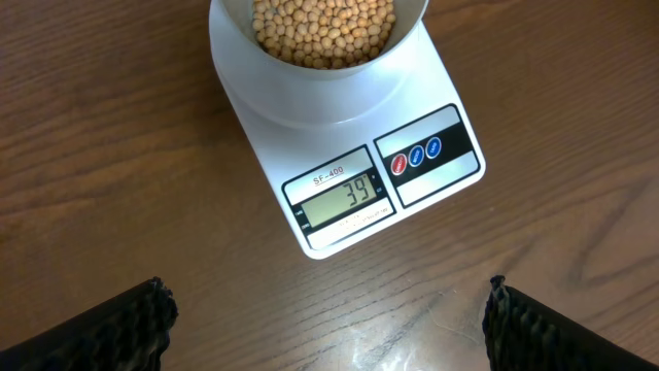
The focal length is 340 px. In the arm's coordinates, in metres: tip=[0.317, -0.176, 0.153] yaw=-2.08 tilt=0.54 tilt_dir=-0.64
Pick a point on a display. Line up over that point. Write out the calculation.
Display: at (353, 194)
Spot straight below the gripper: (315, 249)
Offset right in the picture ~ 0.027 m
Offset up in the picture ~ 0.039 m
Picture right, in the arm's axes = (cos(yaw), sin(yaw)) = (cos(-2.08), sin(-2.08)) = (-0.487, -0.873)
Picture up, in the arm's axes = (-sin(yaw), cos(yaw)) = (0.873, -0.487)
Move = offset right * picture right + offset up * picture up = 0.027 * (-0.487, -0.873) + 0.039 * (0.873, -0.487) = (0.021, -0.043) m
Goal = tip + move = (0.317, -0.176) + (0.021, -0.043) = (0.338, -0.219) m
Distance to move = sqrt(0.021**2 + (-0.043)**2) = 0.048 m
Lined up before the move (within 0.02 m)? 0.048 >= 0.02, so no
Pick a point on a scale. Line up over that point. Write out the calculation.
Scale: at (362, 138)
Spot straight below the gripper: (315, 249)
Offset right in the picture ~ 0.033 m
Offset up in the picture ~ 0.079 m
Picture right, in the arm's axes = (cos(yaw), sin(yaw)) = (cos(-2.08), sin(-2.08)) = (-0.487, -0.873)
Picture up, in the arm's axes = (-sin(yaw), cos(yaw)) = (0.873, -0.487)
Move = offset right * picture right + offset up * picture up = 0.033 * (-0.487, -0.873) + 0.079 * (0.873, -0.487) = (0.053, -0.067) m
Goal = tip + move = (0.317, -0.176) + (0.053, -0.067) = (0.370, -0.243) m
Distance to move = sqrt(0.053**2 + (-0.067)**2) = 0.085 m
Lined up before the move (within 0.02 m)? 0.085 >= 0.02, so no
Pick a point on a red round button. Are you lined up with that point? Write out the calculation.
Red round button: at (399, 163)
Spot straight below the gripper: (315, 249)
Offset right in the picture ~ 0.059 m
Offset up in the picture ~ 0.062 m
Picture right, in the arm's axes = (cos(yaw), sin(yaw)) = (cos(-2.08), sin(-2.08)) = (-0.487, -0.873)
Picture up, in the arm's axes = (-sin(yaw), cos(yaw)) = (0.873, -0.487)
Move = offset right * picture right + offset up * picture up = 0.059 * (-0.487, -0.873) + 0.062 * (0.873, -0.487) = (0.025, -0.082) m
Goal = tip + move = (0.317, -0.176) + (0.025, -0.082) = (0.342, -0.258) m
Distance to move = sqrt(0.025**2 + (-0.082)**2) = 0.086 m
Lined up (within 0.02 m)? 0.086 >= 0.02, so no
